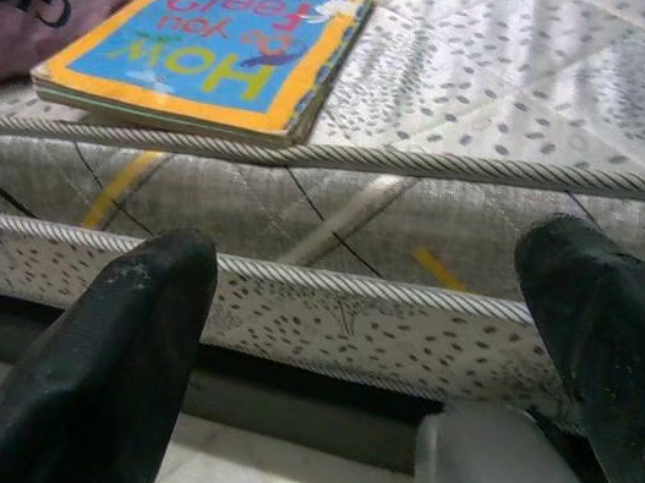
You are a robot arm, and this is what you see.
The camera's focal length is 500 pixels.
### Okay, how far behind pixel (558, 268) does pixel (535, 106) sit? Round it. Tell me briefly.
The gap is 18cm.

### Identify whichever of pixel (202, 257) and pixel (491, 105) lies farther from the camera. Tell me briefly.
Pixel (491, 105) sits farther back.

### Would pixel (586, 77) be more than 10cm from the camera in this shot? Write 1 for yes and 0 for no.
1

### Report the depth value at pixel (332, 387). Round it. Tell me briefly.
42cm or so.

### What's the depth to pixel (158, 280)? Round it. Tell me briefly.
7cm.

